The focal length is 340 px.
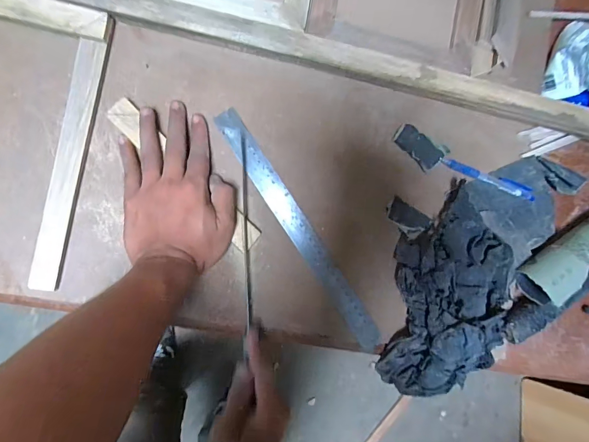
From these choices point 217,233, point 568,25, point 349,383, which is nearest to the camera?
point 217,233

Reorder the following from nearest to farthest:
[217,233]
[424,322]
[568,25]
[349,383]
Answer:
[217,233]
[424,322]
[568,25]
[349,383]

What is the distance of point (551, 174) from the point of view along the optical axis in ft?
1.49

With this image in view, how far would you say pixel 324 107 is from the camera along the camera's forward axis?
41.6cm

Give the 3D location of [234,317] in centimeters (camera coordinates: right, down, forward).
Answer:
(-6.8, 11.0, 39.0)

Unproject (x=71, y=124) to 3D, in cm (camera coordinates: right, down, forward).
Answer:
(-23.6, -10.2, 36.3)

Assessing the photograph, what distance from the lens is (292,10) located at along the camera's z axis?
0.39 metres

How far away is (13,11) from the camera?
350mm

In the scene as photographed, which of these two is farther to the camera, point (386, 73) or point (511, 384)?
point (511, 384)

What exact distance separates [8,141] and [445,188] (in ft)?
1.63

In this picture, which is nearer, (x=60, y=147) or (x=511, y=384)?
(x=60, y=147)

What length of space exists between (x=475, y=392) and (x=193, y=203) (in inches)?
52.50

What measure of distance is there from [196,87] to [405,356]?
39.8cm

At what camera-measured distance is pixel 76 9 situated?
1.163 ft

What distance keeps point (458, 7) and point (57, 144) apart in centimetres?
48.6

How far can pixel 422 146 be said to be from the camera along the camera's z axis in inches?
16.68

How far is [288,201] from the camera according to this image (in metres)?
0.40

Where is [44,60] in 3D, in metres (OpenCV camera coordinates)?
(-0.261, -0.168, 0.360)

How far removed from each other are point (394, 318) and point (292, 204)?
0.19 m

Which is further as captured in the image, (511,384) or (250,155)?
(511,384)

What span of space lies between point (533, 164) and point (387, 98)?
0.21 metres

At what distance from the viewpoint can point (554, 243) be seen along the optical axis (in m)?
0.44

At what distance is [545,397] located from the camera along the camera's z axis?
1304mm
